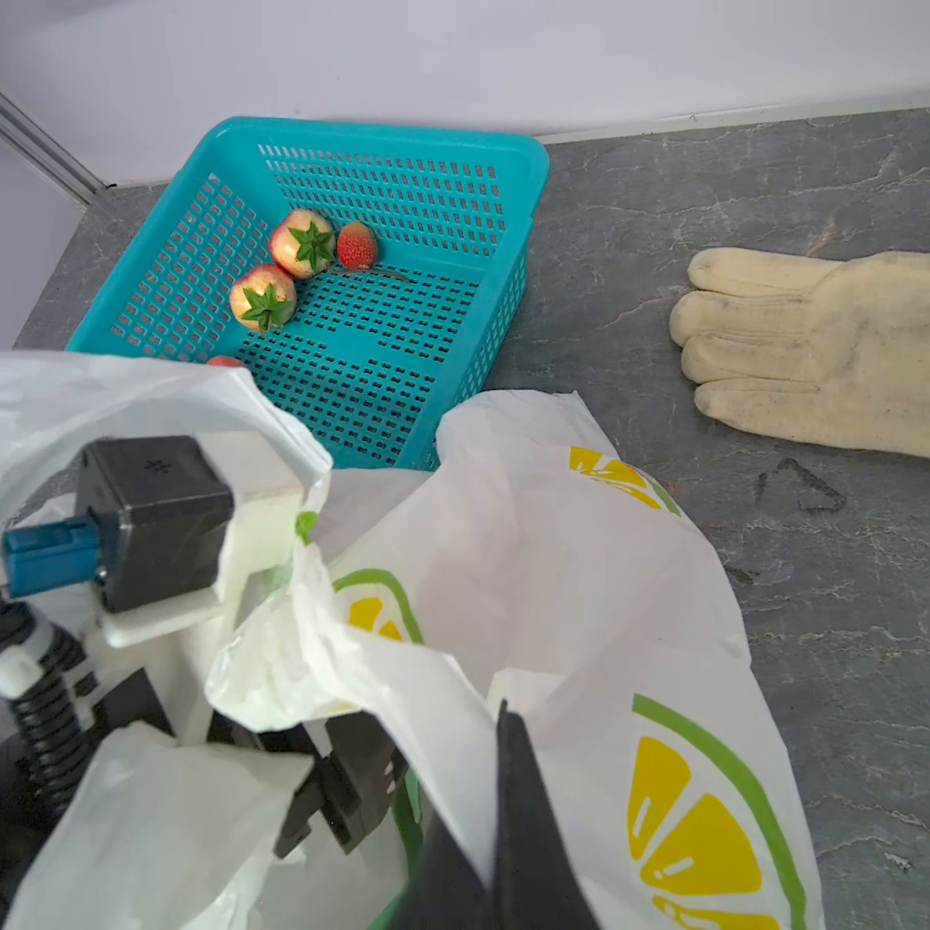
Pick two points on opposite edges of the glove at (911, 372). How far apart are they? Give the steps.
Real span ≈ 12.8 cm
Edges: (903, 452), (924, 254)
Span in pixels = sqrt((924 - 903)^2 + (452 - 254)^2) = 199 px
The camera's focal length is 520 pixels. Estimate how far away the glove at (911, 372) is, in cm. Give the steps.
Distance = focal length * real span / span in pixels = 520 * 12.8 / 199 = 33.4 cm
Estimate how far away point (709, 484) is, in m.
0.342
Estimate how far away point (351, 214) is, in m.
0.488
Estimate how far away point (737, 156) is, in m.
0.426
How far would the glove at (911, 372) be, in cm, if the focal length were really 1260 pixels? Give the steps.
Distance = focal length * real span / span in pixels = 1260 * 12.8 / 199 = 81.0 cm
